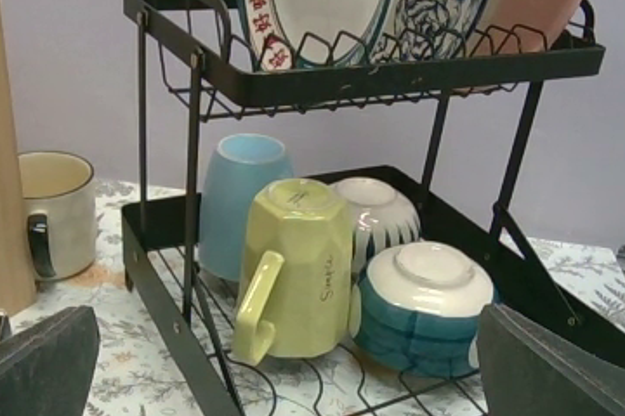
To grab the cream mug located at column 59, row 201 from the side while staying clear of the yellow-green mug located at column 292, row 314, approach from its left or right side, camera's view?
left

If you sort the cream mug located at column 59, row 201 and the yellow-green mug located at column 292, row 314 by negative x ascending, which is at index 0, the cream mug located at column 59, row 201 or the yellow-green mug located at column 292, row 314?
the yellow-green mug

